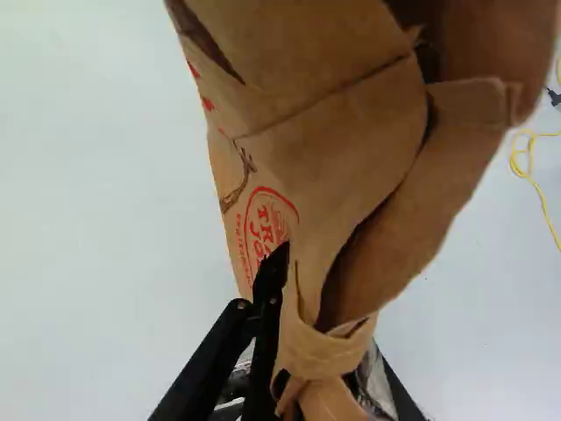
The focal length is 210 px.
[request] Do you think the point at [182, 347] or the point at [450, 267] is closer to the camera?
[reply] the point at [182, 347]
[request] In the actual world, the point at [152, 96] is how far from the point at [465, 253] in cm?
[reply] 167.7 centimetres
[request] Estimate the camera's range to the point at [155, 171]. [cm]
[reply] 94.6 centimetres
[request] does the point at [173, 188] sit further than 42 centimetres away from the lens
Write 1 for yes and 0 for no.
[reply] 1
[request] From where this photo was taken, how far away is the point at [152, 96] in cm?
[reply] 101.7 centimetres
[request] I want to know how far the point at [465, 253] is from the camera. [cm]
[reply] 95.8 centimetres
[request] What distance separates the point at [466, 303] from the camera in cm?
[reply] 91.2 centimetres
